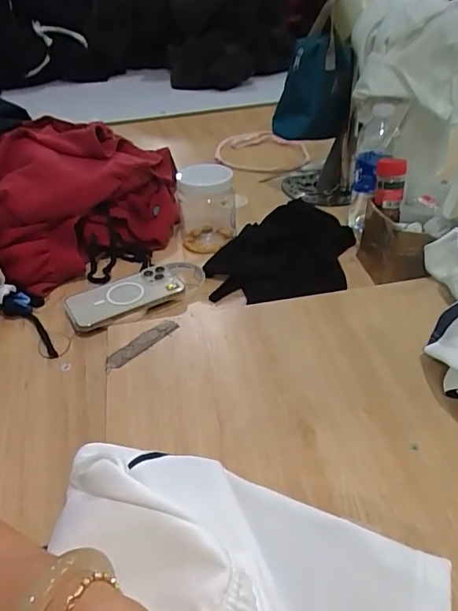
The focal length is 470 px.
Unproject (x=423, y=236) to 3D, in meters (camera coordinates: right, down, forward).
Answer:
(0.256, -0.091, 0.617)

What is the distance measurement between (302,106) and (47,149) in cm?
44.7

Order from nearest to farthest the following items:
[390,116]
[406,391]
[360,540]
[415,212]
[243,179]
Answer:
[360,540] < [406,391] < [415,212] < [390,116] < [243,179]

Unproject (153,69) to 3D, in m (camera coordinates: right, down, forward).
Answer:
(-0.269, -0.834, 1.658)

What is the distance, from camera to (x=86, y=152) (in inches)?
30.29

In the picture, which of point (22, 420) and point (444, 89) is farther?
point (444, 89)

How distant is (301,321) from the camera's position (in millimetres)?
566

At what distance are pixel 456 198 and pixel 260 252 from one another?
28.1 centimetres

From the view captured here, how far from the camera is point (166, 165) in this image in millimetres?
812

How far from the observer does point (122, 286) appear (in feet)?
2.235

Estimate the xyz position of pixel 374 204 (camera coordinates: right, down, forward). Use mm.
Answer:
(215, -150, 693)

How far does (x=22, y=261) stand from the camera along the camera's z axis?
2.278 ft

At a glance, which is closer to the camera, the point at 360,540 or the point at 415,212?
the point at 360,540

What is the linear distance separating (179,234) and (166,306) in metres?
0.212

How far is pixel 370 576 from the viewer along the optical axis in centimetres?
30.5

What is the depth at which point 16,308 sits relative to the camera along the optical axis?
2.152 ft

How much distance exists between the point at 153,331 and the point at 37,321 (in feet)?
0.645

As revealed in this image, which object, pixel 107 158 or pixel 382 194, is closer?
pixel 382 194

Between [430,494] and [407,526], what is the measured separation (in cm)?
3.7

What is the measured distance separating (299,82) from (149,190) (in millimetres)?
319

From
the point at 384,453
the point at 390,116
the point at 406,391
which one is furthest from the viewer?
the point at 390,116

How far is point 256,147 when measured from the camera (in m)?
1.195

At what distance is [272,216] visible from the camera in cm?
73.6
